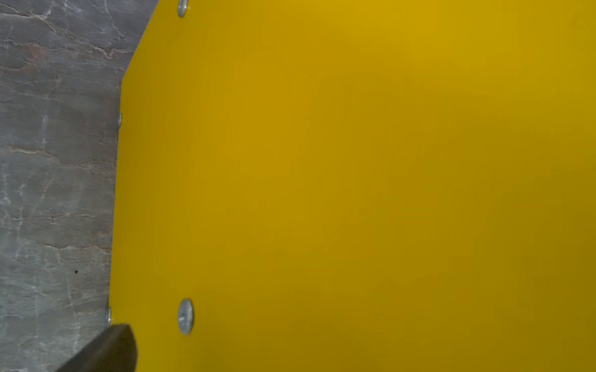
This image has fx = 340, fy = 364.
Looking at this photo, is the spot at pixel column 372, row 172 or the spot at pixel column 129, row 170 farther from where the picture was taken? The spot at pixel column 129, row 170
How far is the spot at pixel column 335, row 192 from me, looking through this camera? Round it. About 7 centimetres
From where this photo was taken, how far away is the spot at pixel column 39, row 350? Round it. About 21 centimetres
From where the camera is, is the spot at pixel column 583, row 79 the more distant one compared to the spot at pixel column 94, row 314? No
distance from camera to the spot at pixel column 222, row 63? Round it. About 12 centimetres
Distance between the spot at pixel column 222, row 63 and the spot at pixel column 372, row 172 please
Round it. About 8 centimetres
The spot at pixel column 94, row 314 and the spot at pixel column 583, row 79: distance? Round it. About 26 centimetres
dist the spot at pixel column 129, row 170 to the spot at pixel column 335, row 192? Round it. About 18 centimetres
